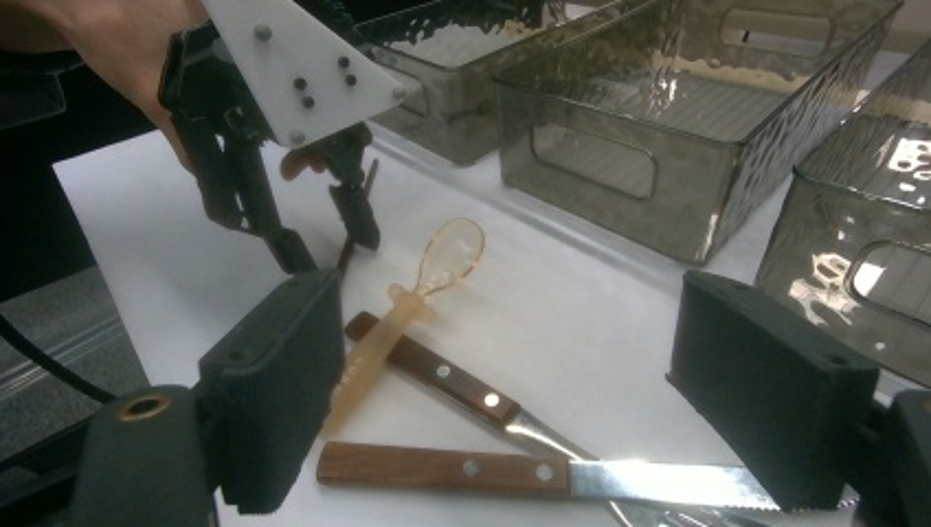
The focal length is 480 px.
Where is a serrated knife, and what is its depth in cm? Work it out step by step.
Location: (376, 466)
Edge pixels: (547, 497), (549, 458)
Size in pixels = √((549 - 547)² + (497 - 458)²) = 39 px
Physical size ≈ 1.4 cm
Distance = focal length · physical size / size in pixels = 480 · 1.4 / 39 = 17.2 cm
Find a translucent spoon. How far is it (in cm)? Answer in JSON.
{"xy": [453, 249], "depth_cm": 29.2}
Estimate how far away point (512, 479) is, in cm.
17.7
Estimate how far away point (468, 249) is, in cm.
29.0
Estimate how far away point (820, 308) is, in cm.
21.0
